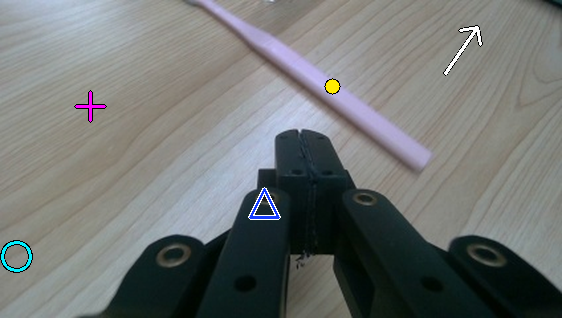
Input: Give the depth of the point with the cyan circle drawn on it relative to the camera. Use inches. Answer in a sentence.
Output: The point with the cyan circle drawn on it sits about 4.4 inches away.
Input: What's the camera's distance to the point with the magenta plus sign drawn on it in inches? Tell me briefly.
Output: Around 5.5 inches.
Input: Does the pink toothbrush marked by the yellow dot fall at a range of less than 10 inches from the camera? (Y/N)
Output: Y
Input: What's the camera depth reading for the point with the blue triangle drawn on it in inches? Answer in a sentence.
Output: It's 2.9 inches away.
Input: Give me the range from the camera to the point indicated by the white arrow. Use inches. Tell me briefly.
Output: Roughly 7.6 inches.
